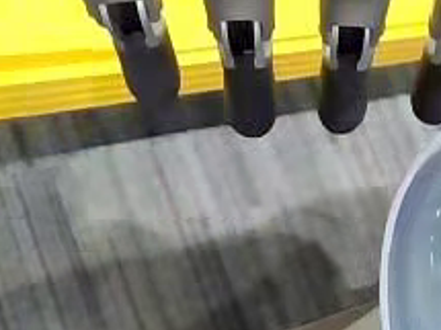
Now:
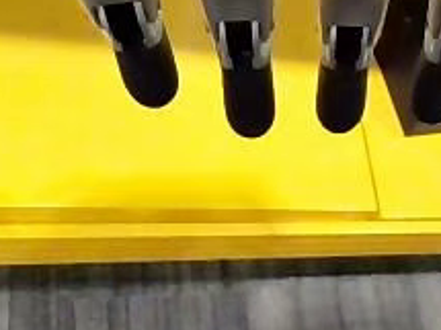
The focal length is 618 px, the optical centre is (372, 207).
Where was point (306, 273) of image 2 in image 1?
[115, 139]
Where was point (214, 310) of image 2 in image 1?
[19, 192]
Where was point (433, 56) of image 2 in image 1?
on the gripper
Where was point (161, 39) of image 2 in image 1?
on the gripper
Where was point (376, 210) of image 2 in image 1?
hidden
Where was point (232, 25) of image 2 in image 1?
on the gripper
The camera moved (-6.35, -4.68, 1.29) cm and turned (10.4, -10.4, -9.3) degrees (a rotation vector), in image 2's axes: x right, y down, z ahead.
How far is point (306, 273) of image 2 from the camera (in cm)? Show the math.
Match in image 1: (115, 139)
Lens distortion: small
With the camera's turn undone = (115, 139) rotated by (-10.4, 10.4, 9.3) degrees = (244, 223)
Shift in x = 244 - 306 = -62 px
Pixels from centre = 244 - 372 = -128 px
Depth = (focal length × move right - pixels from centre × move ahead) / shift = (618 × (-6.35) - (-128) × 1.29) / (-62) = (-3924.3 - (-165.12)) / (-62) = -3759.18 / (-62) = 60.6 cm
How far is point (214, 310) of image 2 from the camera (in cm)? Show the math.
Match in image 1: (19, 192)
Lens distortion: small
With the camera's turn undone = (19, 192) rotated by (-10.4, 10.4, 9.3) degrees = (151, 257)
Shift in x = 151 - 214 = -63 px
Pixels from centre = 151 - 372 = -221 px
Depth = (focal length × move right - pixels from centre × move ahead) / shift = (618 × (-6.35) - (-221) × 1.29) / (-63) = (-3924.3 - (-285.09)) / (-63) = -3639.21 / (-63) = 57.8 cm
